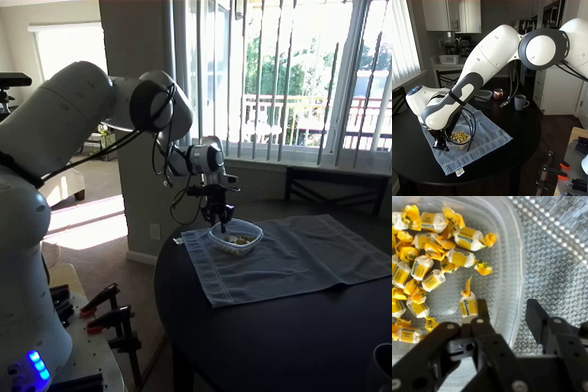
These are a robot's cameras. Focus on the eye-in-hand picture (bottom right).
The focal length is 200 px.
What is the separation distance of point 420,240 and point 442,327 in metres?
0.099

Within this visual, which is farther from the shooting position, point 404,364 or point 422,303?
point 422,303

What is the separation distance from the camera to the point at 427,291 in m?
0.184

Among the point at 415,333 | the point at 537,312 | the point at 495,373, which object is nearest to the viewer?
the point at 495,373

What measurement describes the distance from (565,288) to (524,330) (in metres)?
0.055

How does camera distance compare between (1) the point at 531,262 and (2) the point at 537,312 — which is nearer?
(2) the point at 537,312

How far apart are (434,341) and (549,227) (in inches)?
5.30

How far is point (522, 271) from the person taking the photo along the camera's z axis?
0.184m

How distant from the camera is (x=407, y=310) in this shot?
20.5 centimetres

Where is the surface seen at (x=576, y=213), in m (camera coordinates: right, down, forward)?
(0.070, -0.065, 0.170)

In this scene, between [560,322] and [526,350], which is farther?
[526,350]

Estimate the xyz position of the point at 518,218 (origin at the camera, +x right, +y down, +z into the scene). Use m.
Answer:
(0.025, -0.065, 0.175)

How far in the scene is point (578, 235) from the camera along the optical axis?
0.569 ft

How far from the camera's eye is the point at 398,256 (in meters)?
0.189

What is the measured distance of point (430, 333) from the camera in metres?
0.111

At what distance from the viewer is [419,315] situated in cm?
18.7

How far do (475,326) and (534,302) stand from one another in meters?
0.064

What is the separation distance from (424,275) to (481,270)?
0.054 metres

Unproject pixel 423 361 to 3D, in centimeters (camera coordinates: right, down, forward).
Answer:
(-3.0, 3.1, 8.9)

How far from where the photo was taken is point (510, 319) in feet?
0.640

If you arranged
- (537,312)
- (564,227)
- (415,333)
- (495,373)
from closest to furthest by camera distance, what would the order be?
(495,373) → (537,312) → (564,227) → (415,333)

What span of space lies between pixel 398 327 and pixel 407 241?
9.0cm

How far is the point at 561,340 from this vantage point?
0.105m
